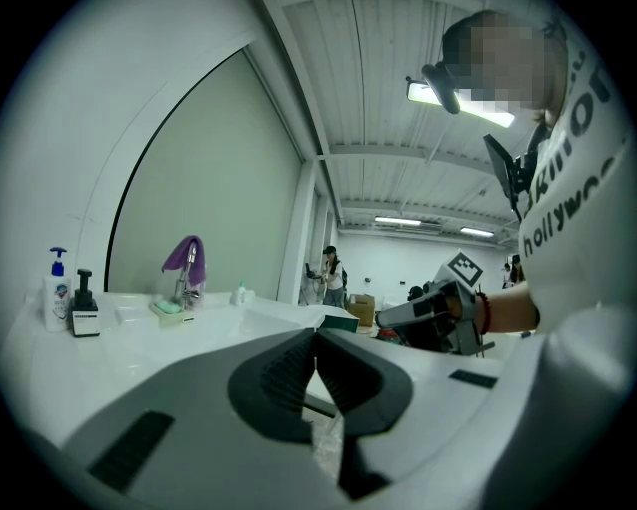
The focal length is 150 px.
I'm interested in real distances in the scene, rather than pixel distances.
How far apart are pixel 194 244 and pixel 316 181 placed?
7.963ft

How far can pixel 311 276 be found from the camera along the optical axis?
2580mm

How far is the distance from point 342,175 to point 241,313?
2.727 metres

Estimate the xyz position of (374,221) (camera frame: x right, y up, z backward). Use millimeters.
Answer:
(1587, 951, -4097)

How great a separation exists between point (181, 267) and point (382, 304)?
15.042 ft

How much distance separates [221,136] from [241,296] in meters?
0.977

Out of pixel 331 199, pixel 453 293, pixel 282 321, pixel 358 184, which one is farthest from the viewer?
pixel 331 199

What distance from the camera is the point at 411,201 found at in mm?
3021

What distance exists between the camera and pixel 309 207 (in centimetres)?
193.4

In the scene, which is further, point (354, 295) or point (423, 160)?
point (354, 295)

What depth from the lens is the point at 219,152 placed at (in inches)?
28.36

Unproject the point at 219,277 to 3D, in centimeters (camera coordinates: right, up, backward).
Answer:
(-64.8, -14.8, -87.9)

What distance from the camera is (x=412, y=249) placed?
4.150m

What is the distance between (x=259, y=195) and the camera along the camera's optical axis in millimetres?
1187

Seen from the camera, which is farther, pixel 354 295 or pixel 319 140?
pixel 354 295

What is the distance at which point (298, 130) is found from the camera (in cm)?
142.2

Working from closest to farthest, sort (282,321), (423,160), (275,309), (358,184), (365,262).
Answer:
(282,321) → (275,309) → (423,160) → (358,184) → (365,262)

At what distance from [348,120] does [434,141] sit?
118.3cm

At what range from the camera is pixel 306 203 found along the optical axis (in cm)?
182.4

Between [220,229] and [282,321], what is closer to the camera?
[282,321]

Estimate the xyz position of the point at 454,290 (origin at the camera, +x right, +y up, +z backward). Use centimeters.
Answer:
(20.5, -5.3, -18.1)

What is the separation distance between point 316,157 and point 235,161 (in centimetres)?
142.1

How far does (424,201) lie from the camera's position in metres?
2.906
